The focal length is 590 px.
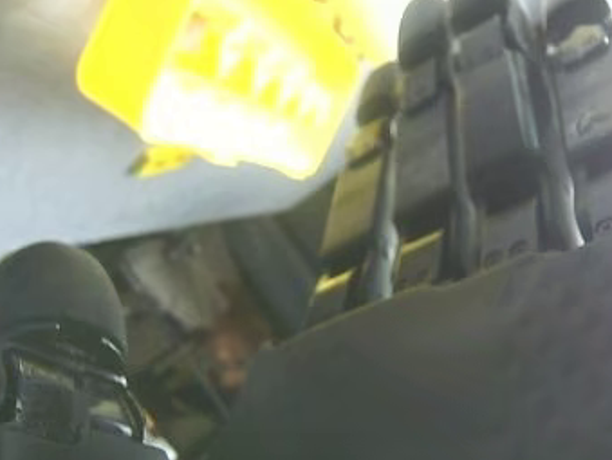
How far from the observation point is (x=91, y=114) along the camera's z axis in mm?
324

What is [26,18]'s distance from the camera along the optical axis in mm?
239

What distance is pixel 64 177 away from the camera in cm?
36.7

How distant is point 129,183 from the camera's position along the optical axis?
1.394 ft

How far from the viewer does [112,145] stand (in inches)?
14.50

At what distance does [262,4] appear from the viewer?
272mm
